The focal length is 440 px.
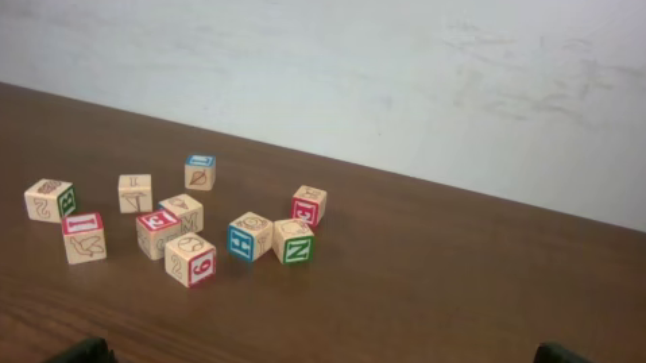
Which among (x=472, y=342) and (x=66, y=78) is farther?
(x=66, y=78)

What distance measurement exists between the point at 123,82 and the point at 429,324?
58.1cm

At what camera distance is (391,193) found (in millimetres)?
569

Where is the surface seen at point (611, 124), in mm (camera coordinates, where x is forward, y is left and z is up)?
(528, -347, 68)

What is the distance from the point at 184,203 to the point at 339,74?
0.922ft

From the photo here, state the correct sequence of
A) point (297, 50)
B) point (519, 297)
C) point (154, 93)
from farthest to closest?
point (154, 93)
point (297, 50)
point (519, 297)

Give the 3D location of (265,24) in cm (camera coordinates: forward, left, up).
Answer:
(58.8, 7.7, 20.7)

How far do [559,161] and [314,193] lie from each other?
12.79 inches

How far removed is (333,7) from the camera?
557 mm

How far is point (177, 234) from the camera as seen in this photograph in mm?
392

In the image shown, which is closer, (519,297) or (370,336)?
(370,336)

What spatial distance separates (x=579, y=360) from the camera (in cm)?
7.9

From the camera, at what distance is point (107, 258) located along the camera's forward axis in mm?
378

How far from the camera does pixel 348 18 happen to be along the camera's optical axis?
557 millimetres

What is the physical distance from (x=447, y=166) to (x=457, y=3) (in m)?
0.206

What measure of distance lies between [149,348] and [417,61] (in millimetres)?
442

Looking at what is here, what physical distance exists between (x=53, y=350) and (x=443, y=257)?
0.350 m

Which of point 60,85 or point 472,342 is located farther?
point 60,85

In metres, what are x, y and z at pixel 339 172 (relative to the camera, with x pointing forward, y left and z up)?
(0.609, -0.023, 0.013)

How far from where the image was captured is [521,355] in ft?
1.116

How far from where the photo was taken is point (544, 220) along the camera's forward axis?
560mm

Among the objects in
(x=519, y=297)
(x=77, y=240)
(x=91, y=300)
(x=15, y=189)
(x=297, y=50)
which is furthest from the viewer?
(x=297, y=50)

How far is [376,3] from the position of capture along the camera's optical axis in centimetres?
54.1
